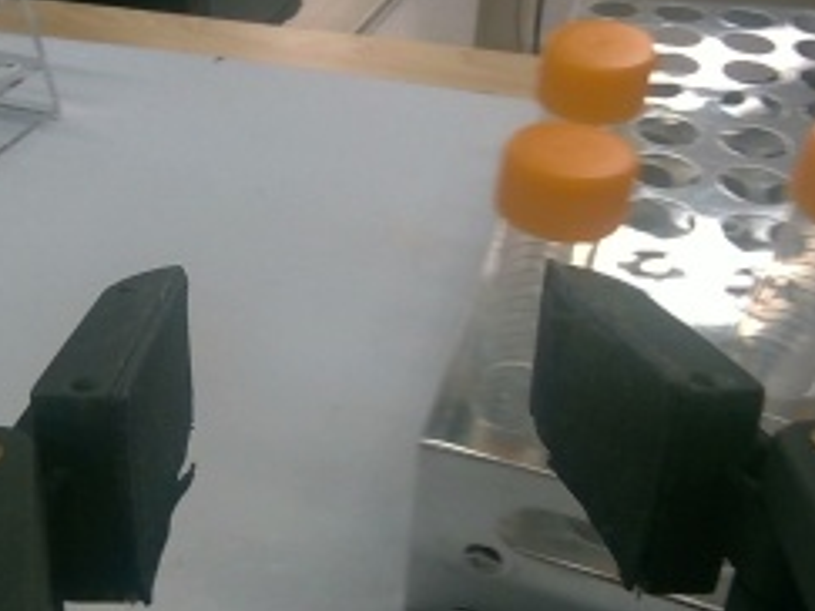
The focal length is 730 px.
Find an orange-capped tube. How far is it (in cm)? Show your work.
Location: (595, 62)
Endpoints: (541, 72), (648, 72)
Size in pixels = 648 - 541 = 107 px
Real size ≈ 1.9 cm
Depth = focal length · real size / size in pixels = 730 · 1.9 / 107 = 13.0 cm
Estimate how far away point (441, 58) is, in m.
0.466
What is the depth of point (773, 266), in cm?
13.3
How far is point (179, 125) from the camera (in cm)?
37.9
